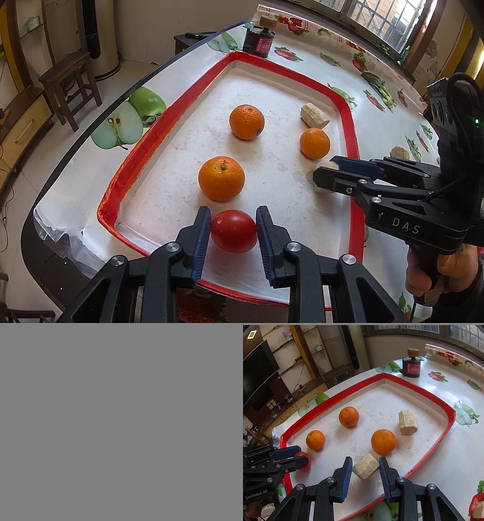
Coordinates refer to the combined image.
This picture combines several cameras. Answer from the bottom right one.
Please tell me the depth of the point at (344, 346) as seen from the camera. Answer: Relative to the camera, the point at (344, 346) sits at a depth of 1.469 m.
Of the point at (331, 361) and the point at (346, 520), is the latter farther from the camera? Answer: No.
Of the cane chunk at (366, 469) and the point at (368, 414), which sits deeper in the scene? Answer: In terms of distance to the camera, between the cane chunk at (366, 469) and the point at (368, 414) the larger belongs to the point at (368, 414).
